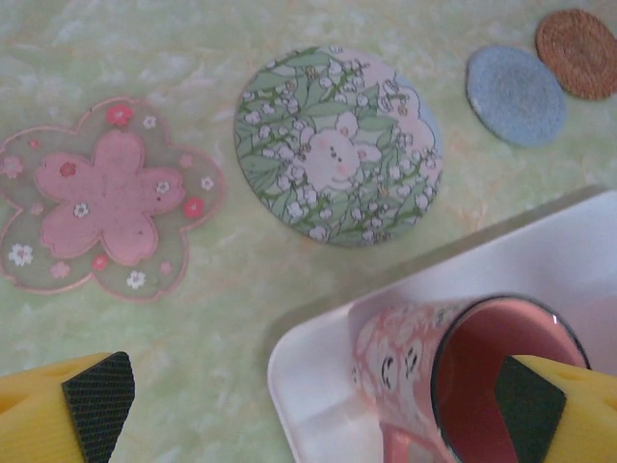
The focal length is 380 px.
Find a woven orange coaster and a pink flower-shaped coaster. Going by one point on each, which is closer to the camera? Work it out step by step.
Woven orange coaster: at (576, 53), depth ≈ 39.6 cm
Pink flower-shaped coaster: at (106, 197), depth ≈ 26.8 cm
Depths: 26.8 < 39.6
Closer: pink flower-shaped coaster
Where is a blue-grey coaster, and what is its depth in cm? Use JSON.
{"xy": [515, 95], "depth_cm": 36.3}
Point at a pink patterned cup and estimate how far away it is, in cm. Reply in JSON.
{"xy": [454, 371], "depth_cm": 27.6}
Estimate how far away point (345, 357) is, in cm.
27.5
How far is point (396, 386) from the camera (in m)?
0.195
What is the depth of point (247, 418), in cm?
25.5
